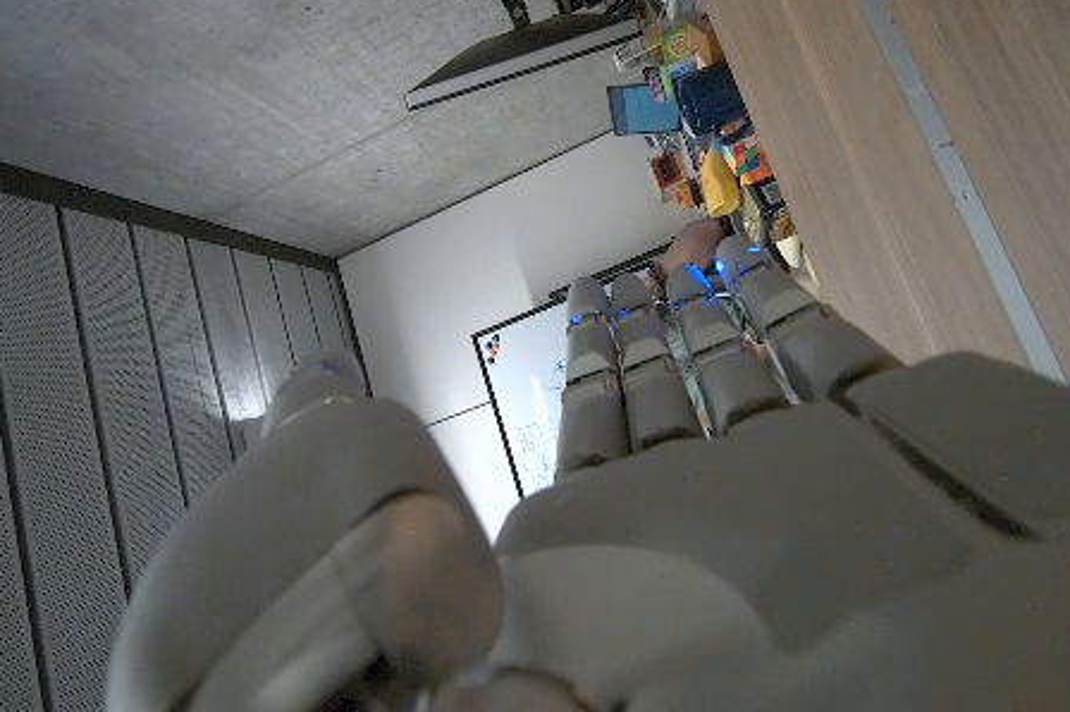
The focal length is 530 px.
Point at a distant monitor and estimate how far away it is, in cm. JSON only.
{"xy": [543, 46], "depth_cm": 79.4}
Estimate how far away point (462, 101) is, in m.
1.840
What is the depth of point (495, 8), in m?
1.490
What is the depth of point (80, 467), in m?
1.308
